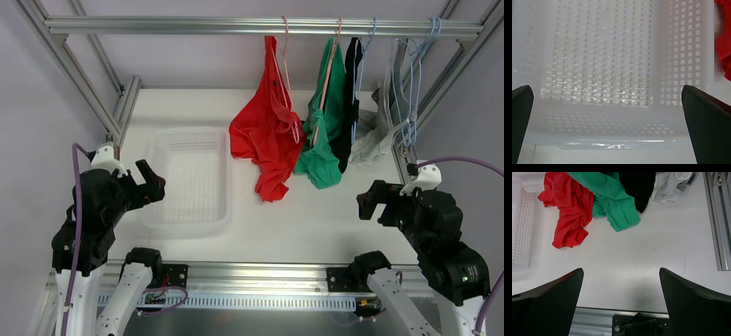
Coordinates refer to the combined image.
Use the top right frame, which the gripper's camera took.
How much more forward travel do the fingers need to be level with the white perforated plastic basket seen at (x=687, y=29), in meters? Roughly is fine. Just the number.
0.20
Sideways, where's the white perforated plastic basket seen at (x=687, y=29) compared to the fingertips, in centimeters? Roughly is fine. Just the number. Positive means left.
-12
